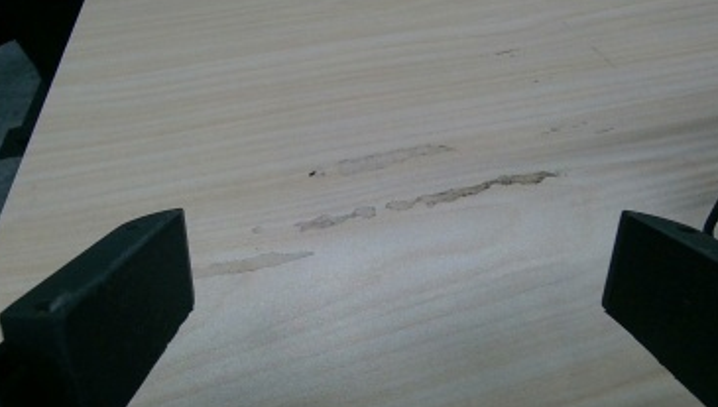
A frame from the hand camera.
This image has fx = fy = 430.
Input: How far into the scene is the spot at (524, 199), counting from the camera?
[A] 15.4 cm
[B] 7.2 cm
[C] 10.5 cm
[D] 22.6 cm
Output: [A] 15.4 cm
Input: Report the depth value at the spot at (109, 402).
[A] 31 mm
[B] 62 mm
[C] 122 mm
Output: [B] 62 mm
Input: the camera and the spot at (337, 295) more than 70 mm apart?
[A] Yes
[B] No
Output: [A] Yes
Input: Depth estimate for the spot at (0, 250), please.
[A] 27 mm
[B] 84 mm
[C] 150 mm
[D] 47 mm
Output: [C] 150 mm
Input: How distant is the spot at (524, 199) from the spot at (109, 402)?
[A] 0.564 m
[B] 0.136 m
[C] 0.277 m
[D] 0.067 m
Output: [B] 0.136 m
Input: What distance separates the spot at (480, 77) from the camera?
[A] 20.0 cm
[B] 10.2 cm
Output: [A] 20.0 cm
